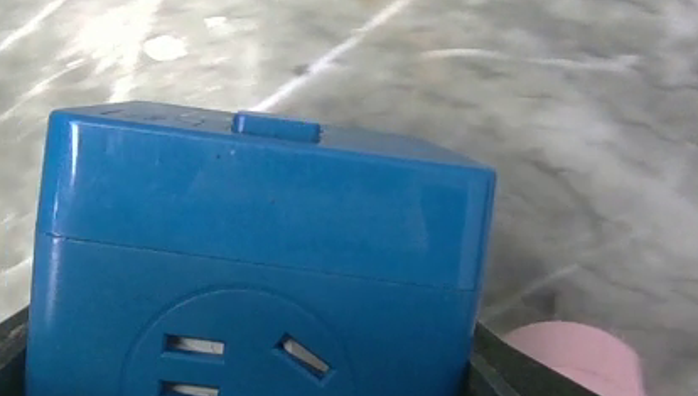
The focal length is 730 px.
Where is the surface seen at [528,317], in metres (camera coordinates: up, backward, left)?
(-0.030, -0.190, -0.045)

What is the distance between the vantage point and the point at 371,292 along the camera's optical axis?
0.310 ft

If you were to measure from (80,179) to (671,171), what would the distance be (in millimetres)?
135

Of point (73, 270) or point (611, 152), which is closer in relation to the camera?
point (73, 270)

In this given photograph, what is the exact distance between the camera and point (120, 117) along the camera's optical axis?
0.093 metres

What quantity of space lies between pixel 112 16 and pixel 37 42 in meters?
0.024

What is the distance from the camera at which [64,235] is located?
0.089 metres

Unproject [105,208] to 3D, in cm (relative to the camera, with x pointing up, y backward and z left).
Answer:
(-0.1, -9.0, 3.1)

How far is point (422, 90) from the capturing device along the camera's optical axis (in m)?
0.175

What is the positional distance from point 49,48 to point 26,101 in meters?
0.018

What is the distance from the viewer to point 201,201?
0.299 ft

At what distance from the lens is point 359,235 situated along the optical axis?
0.307 feet

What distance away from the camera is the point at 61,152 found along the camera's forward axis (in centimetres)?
8.9

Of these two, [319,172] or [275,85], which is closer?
[319,172]

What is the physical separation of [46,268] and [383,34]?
105 mm

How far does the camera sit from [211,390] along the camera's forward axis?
9.5cm

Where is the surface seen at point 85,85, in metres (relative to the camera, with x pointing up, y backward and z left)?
(0.030, -0.189, 0.070)

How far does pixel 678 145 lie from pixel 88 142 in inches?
5.24

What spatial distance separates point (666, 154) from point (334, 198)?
0.352ft

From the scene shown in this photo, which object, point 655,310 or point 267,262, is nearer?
point 267,262

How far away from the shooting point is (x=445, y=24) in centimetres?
16.9
